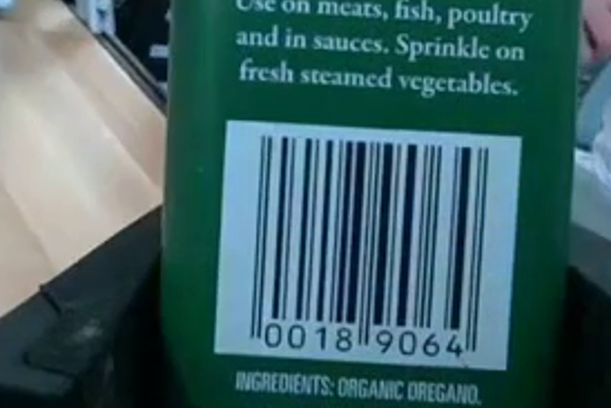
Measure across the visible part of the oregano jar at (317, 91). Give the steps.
Actual span: about 4.2 cm
Edges: (170, 87), (574, 100)
Span in the image = sqrt((574 - 170)^2 + (100 - 87)^2) = 404 px
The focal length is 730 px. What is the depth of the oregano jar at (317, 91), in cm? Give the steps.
Depth = focal length * actual span / span in the image = 730 * 4.2 / 404 = 7.6 cm
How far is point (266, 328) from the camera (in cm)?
7.3
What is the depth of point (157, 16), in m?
0.712
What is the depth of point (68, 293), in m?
0.072
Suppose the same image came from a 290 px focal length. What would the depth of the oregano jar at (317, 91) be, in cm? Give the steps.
Depth = focal length * actual span / span in the image = 290 * 4.2 / 404 = 3.0 cm
